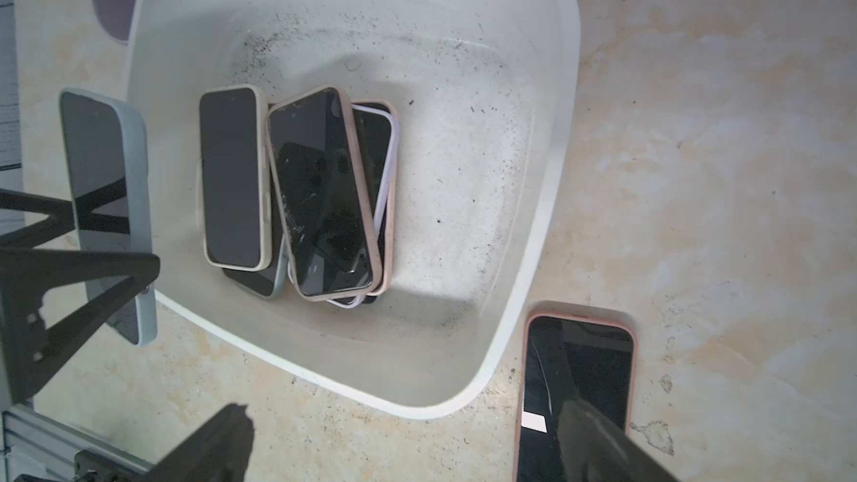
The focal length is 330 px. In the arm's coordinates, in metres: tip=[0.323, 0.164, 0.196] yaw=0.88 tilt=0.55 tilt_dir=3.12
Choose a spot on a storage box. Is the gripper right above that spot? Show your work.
Storage box: pixel (528, 64)
Going straight down, the gripper lands at: (486, 279)
Gap right in the picture ≈ 0.027 m
Gap up in the picture ≈ 0.149 m
Picture right, in the arm's axes = (cos(yaw), sin(yaw)) = (cos(0.88), sin(0.88)) = (0.637, 0.771)
Picture up, in the arm's axes = (-sin(yaw), cos(yaw)) = (-0.771, 0.637)
Move = gap right * picture right + gap up * picture up = 0.027 * (0.637, 0.771) + 0.149 * (-0.771, 0.637) = (-0.098, 0.116) m
Target = tip + move = (0.323, 0.164) + (-0.098, 0.116) = (0.225, 0.280) m
Distance to move = sqrt((-0.098)^2 + 0.116^2) = 0.152 m
Lined up (within 0.02 m)? 0.152 >= 0.02, so no
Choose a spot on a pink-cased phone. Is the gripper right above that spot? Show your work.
Pink-cased phone: pixel (592, 367)
Going straight down, the gripper lands at: (486, 279)
Gap right in the picture ≈ 0.074 m
Gap up in the picture ≈ -0.054 m
Picture right, in the arm's axes = (cos(yaw), sin(yaw)) = (cos(0.88), sin(0.88)) = (0.637, 0.771)
Picture up, in the arm's axes = (-sin(yaw), cos(yaw)) = (-0.771, 0.637)
Move = gap right * picture right + gap up * picture up = 0.074 * (0.637, 0.771) + (-0.054) * (-0.771, 0.637) = (0.089, 0.023) m
Target = tip + move = (0.323, 0.164) + (0.089, 0.023) = (0.412, 0.187) m
Distance to move = sqrt(0.089^2 + 0.023^2) = 0.092 m
Lined up (within 0.02 m)? 0.092 >= 0.02, so no
